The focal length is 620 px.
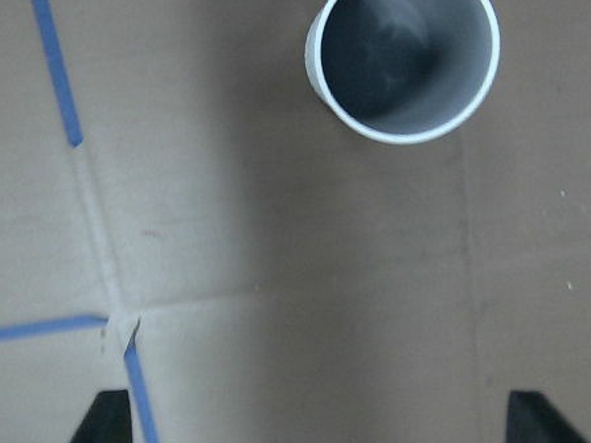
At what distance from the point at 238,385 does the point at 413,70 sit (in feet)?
0.806

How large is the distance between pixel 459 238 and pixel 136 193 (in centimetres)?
21.4

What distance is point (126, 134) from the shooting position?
0.382 meters

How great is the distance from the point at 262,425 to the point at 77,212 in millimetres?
203

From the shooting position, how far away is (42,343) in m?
0.425

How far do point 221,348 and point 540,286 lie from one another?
8.74 inches

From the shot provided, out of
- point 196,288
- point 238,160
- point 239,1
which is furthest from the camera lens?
point 196,288

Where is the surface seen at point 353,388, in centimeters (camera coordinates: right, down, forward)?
(4.1, 11.9, 44.8)

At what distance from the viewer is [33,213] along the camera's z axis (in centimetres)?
39.6

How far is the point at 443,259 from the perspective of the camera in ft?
1.376

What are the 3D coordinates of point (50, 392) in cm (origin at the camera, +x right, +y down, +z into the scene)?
(-17.6, 12.3, 43.8)

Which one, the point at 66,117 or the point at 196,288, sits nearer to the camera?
the point at 66,117

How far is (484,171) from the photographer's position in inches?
15.79

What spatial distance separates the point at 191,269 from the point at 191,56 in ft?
0.458

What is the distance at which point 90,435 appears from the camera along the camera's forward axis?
11.6 cm

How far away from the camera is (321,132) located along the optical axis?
1.274ft

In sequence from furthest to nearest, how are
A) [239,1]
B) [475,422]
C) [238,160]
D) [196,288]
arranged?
[475,422] > [196,288] > [238,160] > [239,1]

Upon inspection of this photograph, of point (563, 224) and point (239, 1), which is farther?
point (563, 224)

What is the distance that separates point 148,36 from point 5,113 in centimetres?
10.2

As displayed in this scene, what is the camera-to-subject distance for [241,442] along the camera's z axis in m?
0.458

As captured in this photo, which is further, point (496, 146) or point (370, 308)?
point (370, 308)

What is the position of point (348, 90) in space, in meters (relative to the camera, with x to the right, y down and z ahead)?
(0.032, -0.080, 0.379)

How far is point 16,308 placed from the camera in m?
0.416
